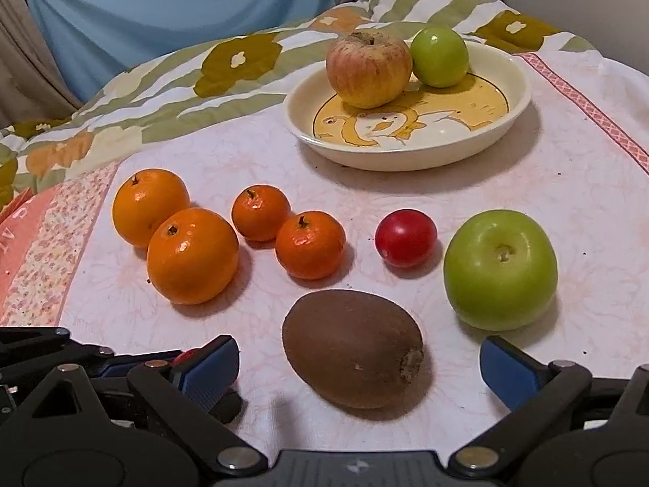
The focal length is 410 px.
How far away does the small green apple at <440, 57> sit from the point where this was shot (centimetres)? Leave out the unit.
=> 31.0
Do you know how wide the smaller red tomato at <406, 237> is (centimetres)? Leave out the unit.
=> 3.3
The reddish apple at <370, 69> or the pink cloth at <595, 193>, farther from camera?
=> reddish apple
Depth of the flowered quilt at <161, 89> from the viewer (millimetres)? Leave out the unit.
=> 984
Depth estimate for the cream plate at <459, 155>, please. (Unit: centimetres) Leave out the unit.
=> 24.7
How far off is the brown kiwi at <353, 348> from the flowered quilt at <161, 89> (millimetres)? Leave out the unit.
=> 1107
